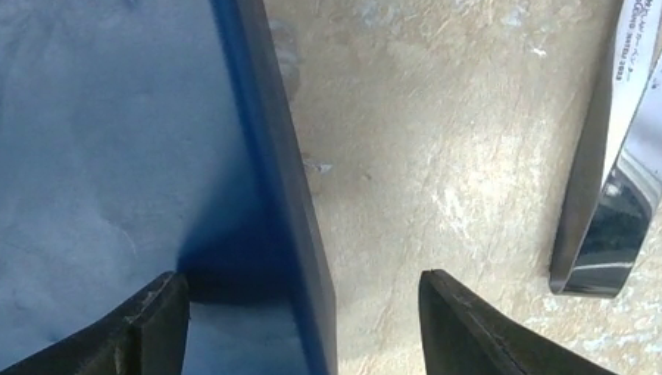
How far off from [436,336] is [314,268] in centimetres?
4.6

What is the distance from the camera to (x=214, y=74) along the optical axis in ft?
0.43

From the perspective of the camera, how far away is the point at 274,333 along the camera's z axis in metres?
0.15

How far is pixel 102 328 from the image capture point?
4.06 inches

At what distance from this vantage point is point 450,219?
0.21 m

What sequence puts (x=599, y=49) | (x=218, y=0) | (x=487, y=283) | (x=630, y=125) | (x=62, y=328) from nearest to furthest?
(x=218, y=0) → (x=62, y=328) → (x=630, y=125) → (x=599, y=49) → (x=487, y=283)

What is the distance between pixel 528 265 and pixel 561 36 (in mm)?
76

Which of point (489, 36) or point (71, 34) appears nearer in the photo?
point (71, 34)

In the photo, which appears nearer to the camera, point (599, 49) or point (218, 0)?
point (218, 0)

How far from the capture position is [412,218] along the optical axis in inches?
8.47

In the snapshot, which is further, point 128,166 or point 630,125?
point 630,125

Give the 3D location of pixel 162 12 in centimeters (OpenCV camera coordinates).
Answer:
(-3.3, -3.4, 12.6)

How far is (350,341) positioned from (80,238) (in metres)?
0.12

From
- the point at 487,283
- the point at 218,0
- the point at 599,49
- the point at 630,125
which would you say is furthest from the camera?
the point at 487,283

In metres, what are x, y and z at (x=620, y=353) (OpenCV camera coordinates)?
(0.105, 0.060, 0.232)

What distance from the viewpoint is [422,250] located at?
0.22 metres

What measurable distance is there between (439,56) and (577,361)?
0.12 metres

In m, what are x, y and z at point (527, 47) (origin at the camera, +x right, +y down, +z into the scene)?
(0.060, -0.042, 0.199)

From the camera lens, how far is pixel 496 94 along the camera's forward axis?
0.667 ft

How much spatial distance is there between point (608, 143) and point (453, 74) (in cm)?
5.0

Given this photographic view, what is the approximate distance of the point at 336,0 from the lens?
0.19m

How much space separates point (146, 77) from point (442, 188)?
113 mm

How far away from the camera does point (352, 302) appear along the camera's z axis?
22.4 cm
